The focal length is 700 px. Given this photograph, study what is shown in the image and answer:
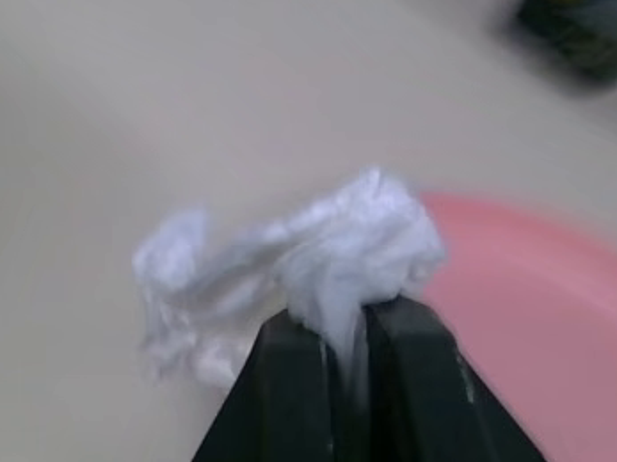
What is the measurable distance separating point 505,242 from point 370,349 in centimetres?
23.5

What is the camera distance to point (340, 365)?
8.0cm

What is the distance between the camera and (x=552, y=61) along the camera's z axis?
45.9cm

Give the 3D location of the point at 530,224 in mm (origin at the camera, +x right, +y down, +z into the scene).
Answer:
(94, -2, 303)

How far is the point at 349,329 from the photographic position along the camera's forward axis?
3.30 inches

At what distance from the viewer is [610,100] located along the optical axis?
1.544 feet

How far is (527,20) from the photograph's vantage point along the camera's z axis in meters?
0.461

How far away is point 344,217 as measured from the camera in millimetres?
96

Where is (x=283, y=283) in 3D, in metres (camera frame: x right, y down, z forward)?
(-0.003, 0.007, 0.093)

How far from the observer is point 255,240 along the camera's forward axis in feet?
0.336

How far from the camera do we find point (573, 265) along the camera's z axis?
30.0 cm

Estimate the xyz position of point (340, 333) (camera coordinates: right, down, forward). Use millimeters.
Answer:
(4, 12, 83)

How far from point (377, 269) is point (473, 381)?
2.2 cm

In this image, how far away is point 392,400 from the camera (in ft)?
0.233
